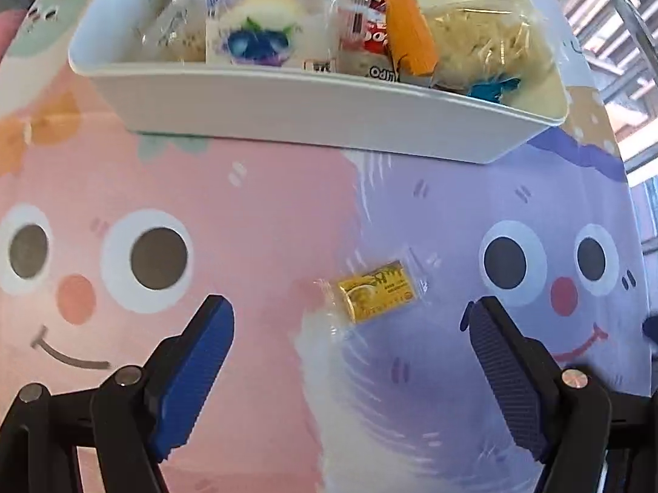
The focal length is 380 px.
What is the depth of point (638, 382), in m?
0.25
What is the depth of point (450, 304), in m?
0.25
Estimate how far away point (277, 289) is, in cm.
22.9
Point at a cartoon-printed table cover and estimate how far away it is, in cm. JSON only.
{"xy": [253, 182], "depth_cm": 24.8}
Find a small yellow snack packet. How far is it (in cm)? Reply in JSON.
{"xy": [378, 292], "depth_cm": 22.1}
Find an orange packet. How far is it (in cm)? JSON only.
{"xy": [411, 28], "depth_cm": 16.5}
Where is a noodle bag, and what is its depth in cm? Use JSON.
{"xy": [483, 37], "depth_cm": 22.4}
